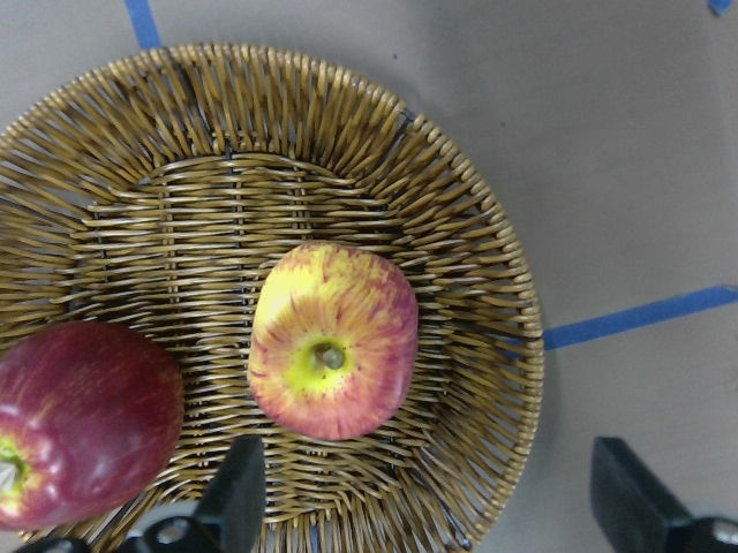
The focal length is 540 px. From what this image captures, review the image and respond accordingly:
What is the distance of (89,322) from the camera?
0.236m

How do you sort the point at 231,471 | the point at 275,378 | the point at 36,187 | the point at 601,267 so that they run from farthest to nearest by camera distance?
the point at 601,267 → the point at 36,187 → the point at 275,378 → the point at 231,471

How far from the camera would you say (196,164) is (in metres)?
0.239

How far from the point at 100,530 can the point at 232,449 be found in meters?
0.153

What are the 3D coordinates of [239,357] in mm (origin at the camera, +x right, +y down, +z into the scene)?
(-67, 39, 256)

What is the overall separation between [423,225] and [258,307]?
0.269 ft

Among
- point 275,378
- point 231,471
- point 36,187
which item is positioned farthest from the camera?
point 36,187

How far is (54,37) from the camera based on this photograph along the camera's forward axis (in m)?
0.244

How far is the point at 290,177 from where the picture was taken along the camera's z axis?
0.242 meters

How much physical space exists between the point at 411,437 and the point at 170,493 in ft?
0.392

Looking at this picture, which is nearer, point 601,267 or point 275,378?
point 275,378

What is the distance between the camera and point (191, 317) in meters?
0.253

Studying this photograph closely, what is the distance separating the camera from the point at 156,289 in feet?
0.823

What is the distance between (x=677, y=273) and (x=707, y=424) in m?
0.080

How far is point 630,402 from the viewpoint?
268mm

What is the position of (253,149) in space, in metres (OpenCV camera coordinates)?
(-0.056, -0.057, 0.239)

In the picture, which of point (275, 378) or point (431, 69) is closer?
point (275, 378)

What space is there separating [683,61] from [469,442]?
0.644ft

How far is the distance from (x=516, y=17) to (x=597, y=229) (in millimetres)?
102

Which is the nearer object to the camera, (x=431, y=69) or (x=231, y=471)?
(x=231, y=471)

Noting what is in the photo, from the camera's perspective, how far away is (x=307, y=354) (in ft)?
0.638

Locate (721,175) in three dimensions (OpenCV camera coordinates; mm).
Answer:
(156, -46, 245)

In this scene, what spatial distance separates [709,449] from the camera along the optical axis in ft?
0.890
